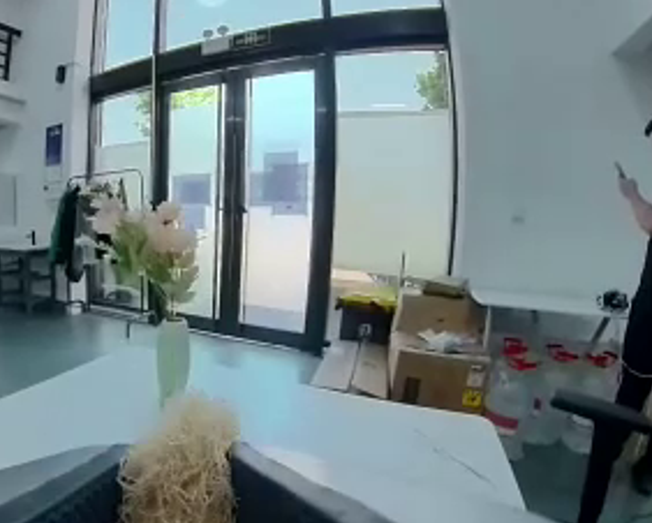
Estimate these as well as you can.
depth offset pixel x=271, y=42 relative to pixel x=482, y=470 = 2.3 m
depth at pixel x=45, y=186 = 2.8 m
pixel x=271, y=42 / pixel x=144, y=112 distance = 1.4 m
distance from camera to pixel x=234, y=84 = 2.8 m
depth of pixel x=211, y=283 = 2.9 m
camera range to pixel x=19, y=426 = 0.3 m
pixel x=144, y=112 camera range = 2.9 m
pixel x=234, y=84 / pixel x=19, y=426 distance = 3.1 m
